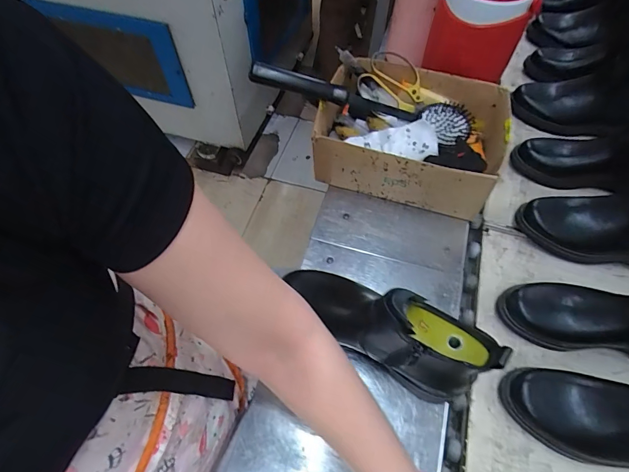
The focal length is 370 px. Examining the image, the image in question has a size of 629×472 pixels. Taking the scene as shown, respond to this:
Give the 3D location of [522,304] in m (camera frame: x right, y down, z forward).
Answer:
(0.281, 0.093, 0.504)

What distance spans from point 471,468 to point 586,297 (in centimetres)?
26.2

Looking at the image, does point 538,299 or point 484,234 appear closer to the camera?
point 538,299

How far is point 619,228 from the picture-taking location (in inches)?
21.11

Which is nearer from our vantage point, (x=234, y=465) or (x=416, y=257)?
(x=234, y=465)

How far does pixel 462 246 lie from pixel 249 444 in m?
0.41

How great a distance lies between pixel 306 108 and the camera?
1.75m

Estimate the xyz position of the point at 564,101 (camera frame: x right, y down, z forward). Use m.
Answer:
(0.463, -0.249, 0.693)

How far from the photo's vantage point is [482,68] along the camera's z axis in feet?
2.37

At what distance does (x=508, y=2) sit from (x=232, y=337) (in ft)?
1.91

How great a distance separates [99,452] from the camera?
0.982ft

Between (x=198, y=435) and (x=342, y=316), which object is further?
(x=342, y=316)

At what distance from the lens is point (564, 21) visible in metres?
0.79

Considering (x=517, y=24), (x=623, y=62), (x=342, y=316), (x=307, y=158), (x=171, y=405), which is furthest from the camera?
(x=307, y=158)

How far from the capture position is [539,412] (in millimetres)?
450

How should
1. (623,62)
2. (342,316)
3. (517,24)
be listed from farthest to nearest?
(623,62)
(517,24)
(342,316)

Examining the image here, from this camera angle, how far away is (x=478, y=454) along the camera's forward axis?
0.45 metres

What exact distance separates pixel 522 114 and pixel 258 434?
0.73m

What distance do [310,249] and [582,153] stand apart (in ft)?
1.53

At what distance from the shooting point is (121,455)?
31.6cm

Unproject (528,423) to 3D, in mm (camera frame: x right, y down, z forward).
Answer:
(256, 224, 445)

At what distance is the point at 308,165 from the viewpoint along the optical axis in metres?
1.58

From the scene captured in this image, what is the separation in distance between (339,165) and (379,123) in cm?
11.7
